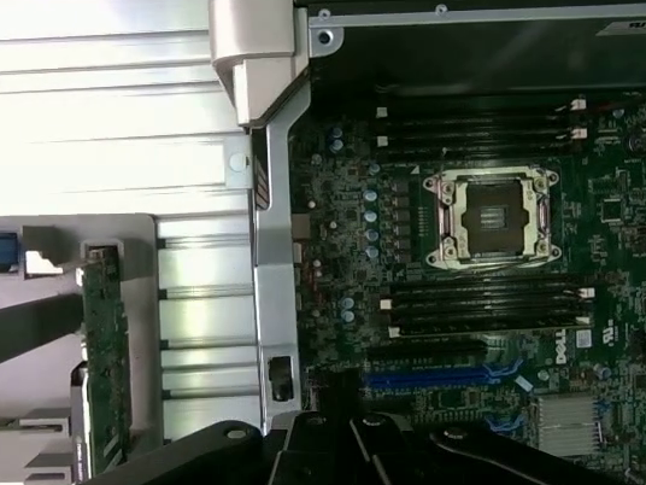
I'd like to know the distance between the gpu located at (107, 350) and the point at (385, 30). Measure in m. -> Estimated: 0.253 m.
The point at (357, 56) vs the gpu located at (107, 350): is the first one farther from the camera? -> no
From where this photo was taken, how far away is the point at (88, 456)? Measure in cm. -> I'd estimate 28.5 cm.
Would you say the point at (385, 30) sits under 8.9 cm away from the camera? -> no
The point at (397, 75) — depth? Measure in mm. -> I'd estimate 306 mm.
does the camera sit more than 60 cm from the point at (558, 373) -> no
